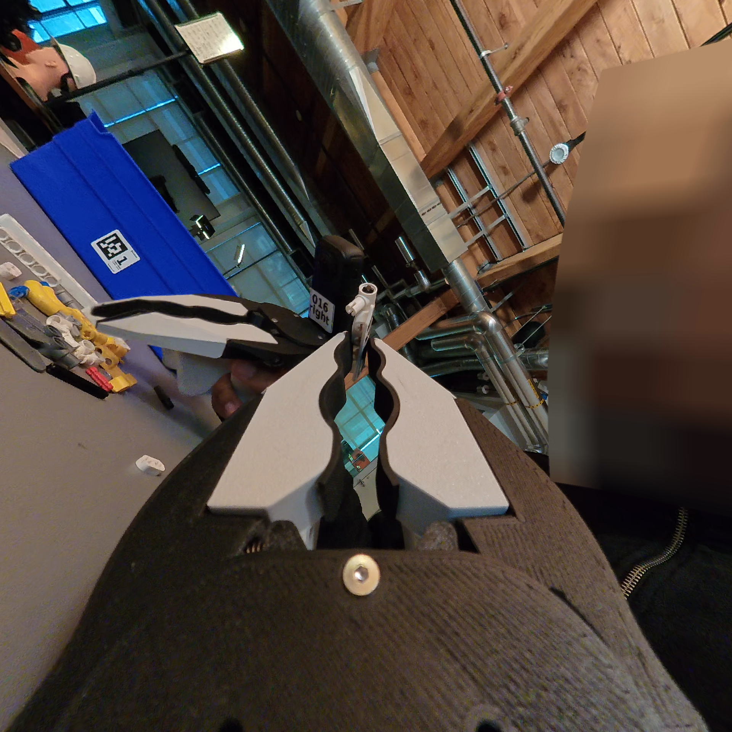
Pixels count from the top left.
Q: Which is at a greater distance from the camera, pixel (124, 626) or the blue bin seen at (98, 206)?
A) pixel (124, 626)
B) the blue bin seen at (98, 206)
A: B) the blue bin seen at (98, 206)
Q: Depth estimate for pixel (528, 9), please.
A) 197.2 cm
B) 350.5 cm
C) 623.3 cm
A: A) 197.2 cm
Q: Find out if pixel (384, 37) is farther than 500 cm from the camera
A) No
B) Yes
A: A) No
Q: Distance of pixel (400, 204) from the lens?
A) 274.0 cm
B) 490.2 cm
A: A) 274.0 cm
